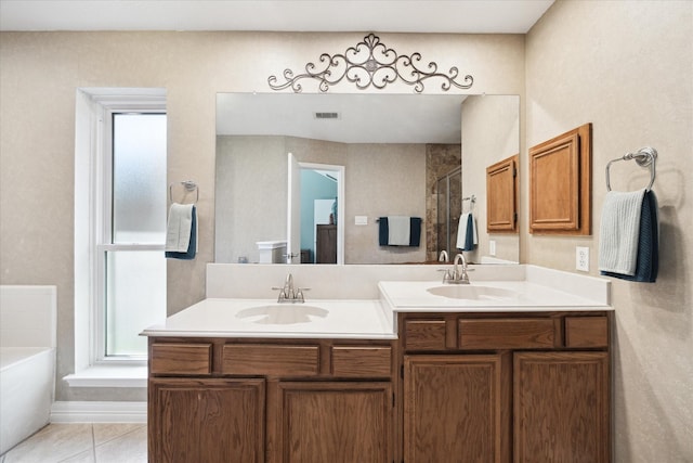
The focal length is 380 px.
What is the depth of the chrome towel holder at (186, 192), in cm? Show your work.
Endpoints: (168, 192), (199, 192)
Physical size ~ 18.2 cm
Apparent size = 199 - 168 = 31 px
Depth = focal length * physical size / apparent size = 380 * 18.2 / 31 = 223.1 cm
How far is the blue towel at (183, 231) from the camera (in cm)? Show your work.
Endpoints: (183, 204), (180, 259)
Physical size ~ 31.5 cm
Apparent size = sqrt((183 - 180)**2 + (259 - 204)**2) = 55 px
Depth = focal length * physical size / apparent size = 380 * 31.5 / 55 = 217.6 cm
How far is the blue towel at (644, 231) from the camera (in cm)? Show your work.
Endpoints: (653, 191), (607, 276)
Physical size ~ 32.9 cm
Apparent size = sqrt((653 - 607)**2 + (276 - 191)**2) = 97 px
Depth = focal length * physical size / apparent size = 380 * 32.9 / 97 = 128.9 cm
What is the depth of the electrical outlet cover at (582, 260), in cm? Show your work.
Endpoints: (582, 246), (582, 271)
Physical size ~ 11.7 cm
Apparent size = 271 - 246 = 25 px
Depth = focal length * physical size / apparent size = 380 * 11.7 / 25 = 177.8 cm
